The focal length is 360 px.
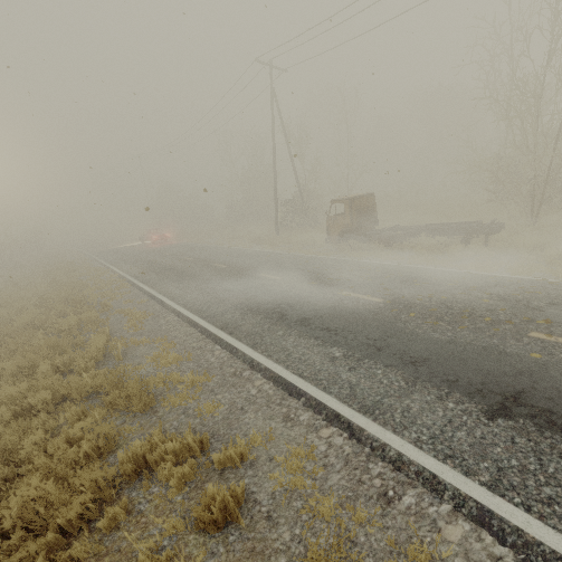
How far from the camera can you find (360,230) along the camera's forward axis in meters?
17.8

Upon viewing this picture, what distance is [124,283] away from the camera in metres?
18.4

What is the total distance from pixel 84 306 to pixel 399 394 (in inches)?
493

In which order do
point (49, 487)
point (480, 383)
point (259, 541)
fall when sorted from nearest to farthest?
point (259, 541)
point (49, 487)
point (480, 383)

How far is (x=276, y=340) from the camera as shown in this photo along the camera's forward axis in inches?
313

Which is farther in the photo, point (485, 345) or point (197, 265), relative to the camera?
point (197, 265)

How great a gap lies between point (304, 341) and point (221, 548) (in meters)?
4.45

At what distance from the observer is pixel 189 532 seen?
3.76 metres

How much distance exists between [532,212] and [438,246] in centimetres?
566

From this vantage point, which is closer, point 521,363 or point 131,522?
point 131,522

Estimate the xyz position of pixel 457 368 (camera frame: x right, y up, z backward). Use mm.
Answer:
(2811, -1393, -5459)

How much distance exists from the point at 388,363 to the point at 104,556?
4626mm

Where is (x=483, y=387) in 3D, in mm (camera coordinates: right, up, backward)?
(2902, -1527, -4885)

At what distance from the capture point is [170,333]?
10199mm

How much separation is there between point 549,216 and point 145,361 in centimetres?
1936

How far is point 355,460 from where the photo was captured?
168 inches

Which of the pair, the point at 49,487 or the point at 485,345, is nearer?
the point at 49,487

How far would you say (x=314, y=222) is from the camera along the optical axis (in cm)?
2844

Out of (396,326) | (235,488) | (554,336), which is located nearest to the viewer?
(235,488)

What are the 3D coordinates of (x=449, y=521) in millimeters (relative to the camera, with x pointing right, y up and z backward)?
(1660, -2363, -3286)

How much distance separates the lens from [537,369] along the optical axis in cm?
502
